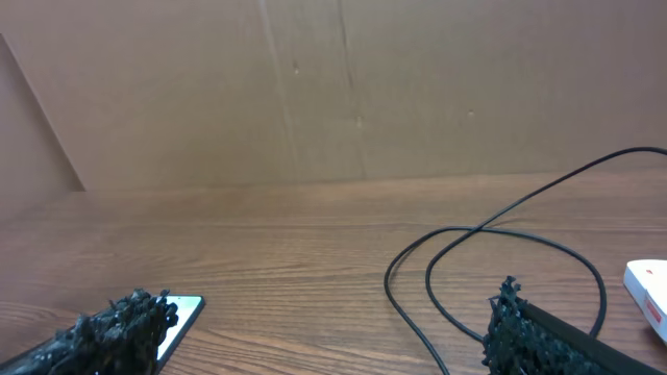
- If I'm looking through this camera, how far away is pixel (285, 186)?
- 71.6 cm
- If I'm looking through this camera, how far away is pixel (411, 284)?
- 39.4 cm
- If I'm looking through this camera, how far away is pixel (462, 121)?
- 57.1 cm
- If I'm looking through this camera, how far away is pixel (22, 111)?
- 85.8 cm
